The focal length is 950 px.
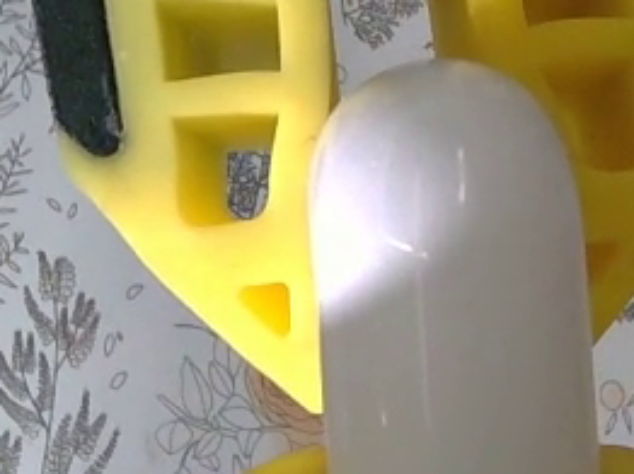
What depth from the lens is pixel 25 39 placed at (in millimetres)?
298

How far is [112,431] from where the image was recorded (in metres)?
0.277

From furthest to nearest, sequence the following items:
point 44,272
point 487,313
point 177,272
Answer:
point 44,272
point 177,272
point 487,313

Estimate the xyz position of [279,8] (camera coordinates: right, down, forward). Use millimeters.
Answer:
(-3, -20, 84)

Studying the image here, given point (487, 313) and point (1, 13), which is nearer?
point (487, 313)

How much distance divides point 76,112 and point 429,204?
3.7 cm

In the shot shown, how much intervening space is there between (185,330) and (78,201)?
0.162 feet

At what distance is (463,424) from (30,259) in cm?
23.6

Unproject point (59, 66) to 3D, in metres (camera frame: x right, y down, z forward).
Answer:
(-0.023, -0.015, 0.087)

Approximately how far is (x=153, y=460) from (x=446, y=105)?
8.73 inches

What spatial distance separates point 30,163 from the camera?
0.953 ft

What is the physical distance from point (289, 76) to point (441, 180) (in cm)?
2.3

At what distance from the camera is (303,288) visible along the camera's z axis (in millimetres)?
92

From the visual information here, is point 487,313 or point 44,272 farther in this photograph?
point 44,272

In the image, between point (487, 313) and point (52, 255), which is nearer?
point (487, 313)

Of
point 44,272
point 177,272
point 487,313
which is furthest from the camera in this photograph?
point 44,272

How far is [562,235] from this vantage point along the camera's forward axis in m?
0.071

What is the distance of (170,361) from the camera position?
0.281 metres

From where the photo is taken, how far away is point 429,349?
68 mm

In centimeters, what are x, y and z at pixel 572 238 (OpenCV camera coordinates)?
(2.0, 0.0, 7.2)

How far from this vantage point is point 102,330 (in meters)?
0.282

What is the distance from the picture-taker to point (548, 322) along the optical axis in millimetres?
69
